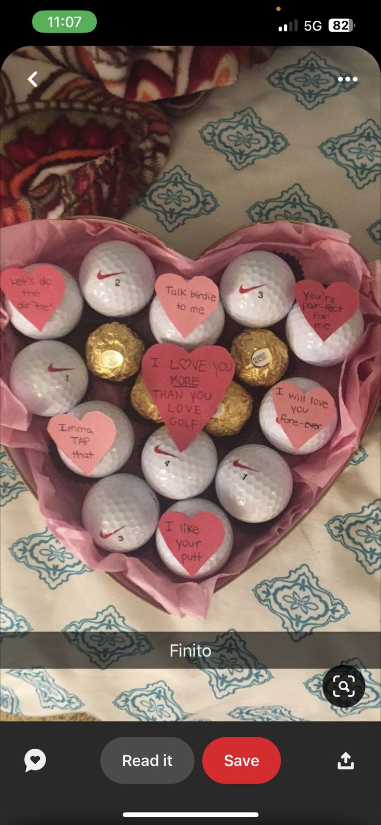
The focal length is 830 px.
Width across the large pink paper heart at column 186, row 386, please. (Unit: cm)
5.3 centimeters.

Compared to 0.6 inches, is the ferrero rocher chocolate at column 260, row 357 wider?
Yes.

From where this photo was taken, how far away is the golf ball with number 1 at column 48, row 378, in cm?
44.3 centimeters.

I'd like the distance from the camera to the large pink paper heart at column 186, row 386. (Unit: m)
0.437 meters.

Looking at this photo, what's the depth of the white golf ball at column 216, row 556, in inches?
17.2 inches.

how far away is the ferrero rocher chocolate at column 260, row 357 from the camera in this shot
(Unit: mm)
453 millimeters.

